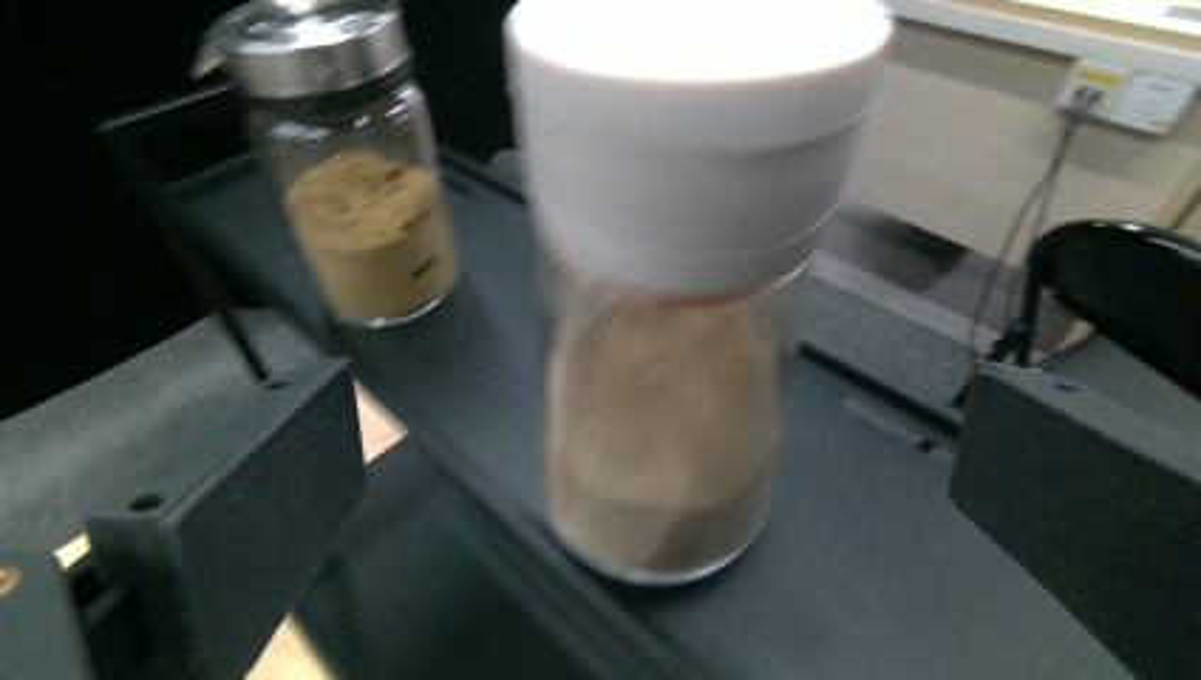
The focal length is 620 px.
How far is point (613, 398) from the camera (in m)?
0.129
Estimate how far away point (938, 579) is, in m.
0.169
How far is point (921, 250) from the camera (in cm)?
181.5
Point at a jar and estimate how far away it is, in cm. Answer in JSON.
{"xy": [318, 63], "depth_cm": 17.6}
